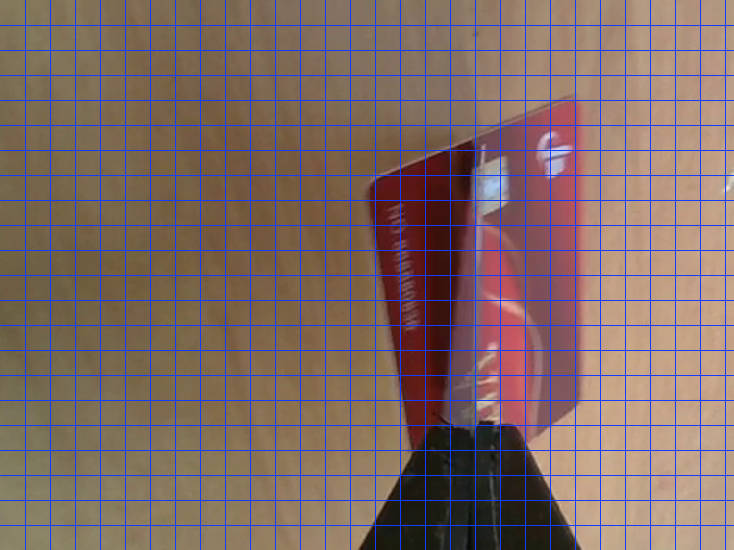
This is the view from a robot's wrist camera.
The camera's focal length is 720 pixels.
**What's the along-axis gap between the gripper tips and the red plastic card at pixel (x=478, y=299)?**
5.4 cm

